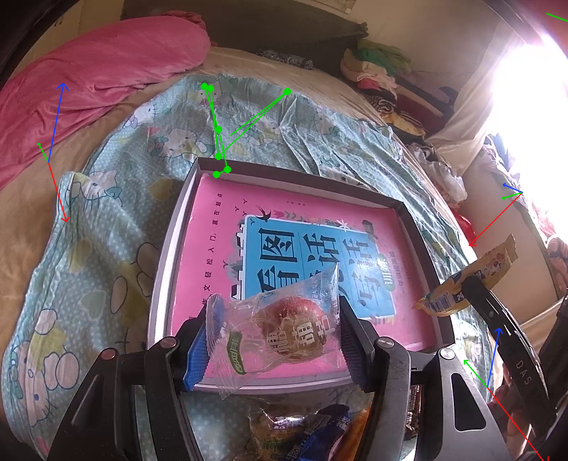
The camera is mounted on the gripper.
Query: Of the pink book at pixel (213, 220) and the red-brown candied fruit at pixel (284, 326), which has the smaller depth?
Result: the red-brown candied fruit
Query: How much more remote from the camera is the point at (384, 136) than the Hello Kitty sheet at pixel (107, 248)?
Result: 16.9 inches
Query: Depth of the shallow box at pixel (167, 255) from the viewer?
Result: 6.3 inches
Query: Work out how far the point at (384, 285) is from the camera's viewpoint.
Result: 9.1 inches
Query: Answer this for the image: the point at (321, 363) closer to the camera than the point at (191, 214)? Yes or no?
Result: yes
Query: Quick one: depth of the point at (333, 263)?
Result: 9.0 inches
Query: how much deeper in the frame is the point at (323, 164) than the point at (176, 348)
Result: 11.1 inches
